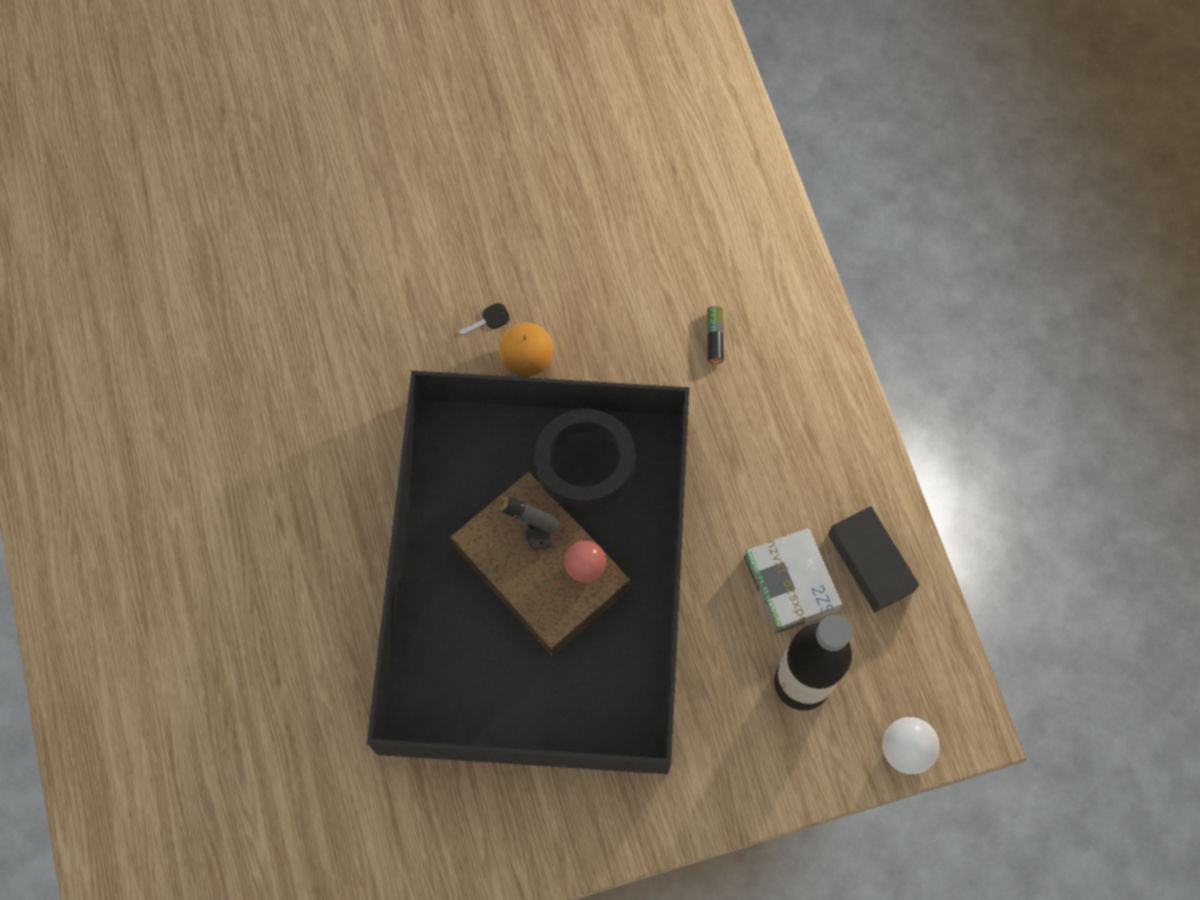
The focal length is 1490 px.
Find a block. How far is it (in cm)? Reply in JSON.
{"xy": [873, 559], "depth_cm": 157.0}
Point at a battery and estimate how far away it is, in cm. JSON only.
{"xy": [529, 514], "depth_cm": 153.7}
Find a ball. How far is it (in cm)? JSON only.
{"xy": [585, 561], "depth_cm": 151.5}
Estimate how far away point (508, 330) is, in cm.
164.9
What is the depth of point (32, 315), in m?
1.705
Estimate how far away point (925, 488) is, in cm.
250.9
